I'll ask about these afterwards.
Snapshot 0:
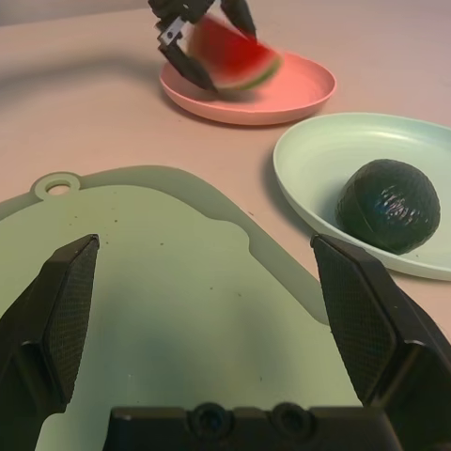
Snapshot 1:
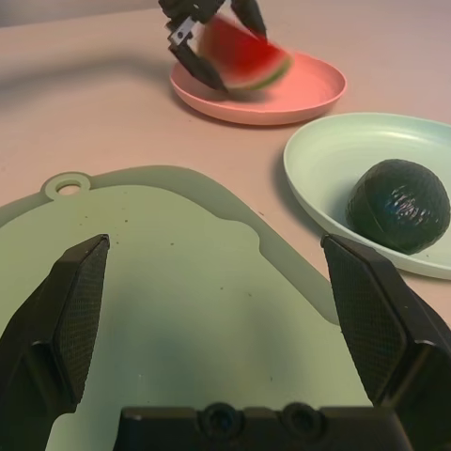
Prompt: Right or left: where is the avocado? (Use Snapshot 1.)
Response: right

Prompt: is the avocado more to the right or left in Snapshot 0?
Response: right

